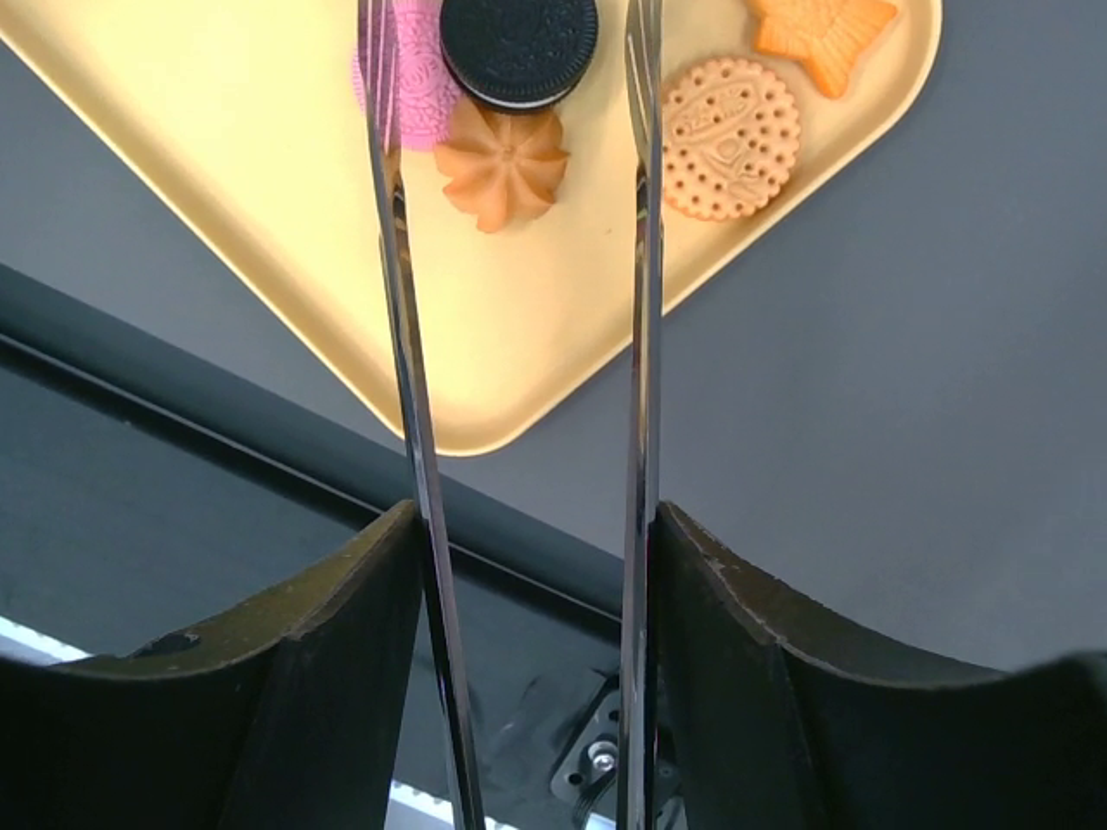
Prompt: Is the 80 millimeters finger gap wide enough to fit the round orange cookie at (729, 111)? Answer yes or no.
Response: yes

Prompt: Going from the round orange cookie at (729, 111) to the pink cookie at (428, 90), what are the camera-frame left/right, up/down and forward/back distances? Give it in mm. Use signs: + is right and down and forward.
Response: -93, -11, 9

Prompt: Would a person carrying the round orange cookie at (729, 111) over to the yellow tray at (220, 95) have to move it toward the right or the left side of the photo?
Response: left

